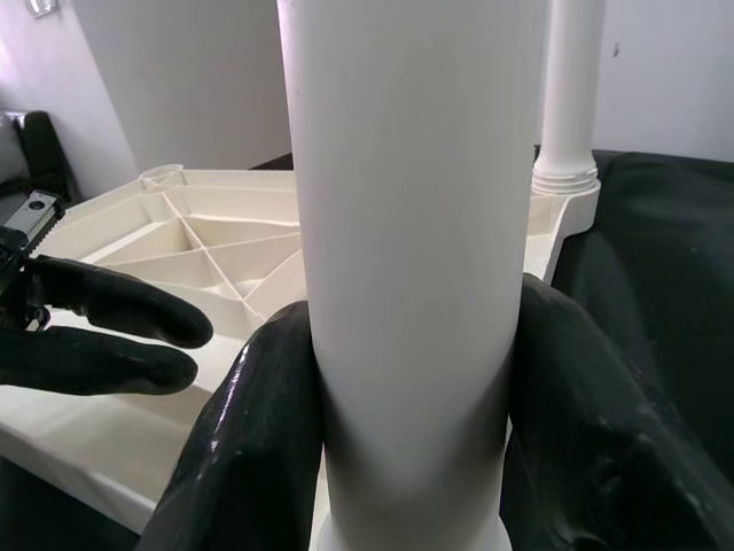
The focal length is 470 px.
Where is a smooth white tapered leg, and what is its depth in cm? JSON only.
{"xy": [411, 100], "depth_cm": 5.7}
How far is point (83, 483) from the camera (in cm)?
19.8
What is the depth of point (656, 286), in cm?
33.1
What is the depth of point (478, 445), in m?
0.073
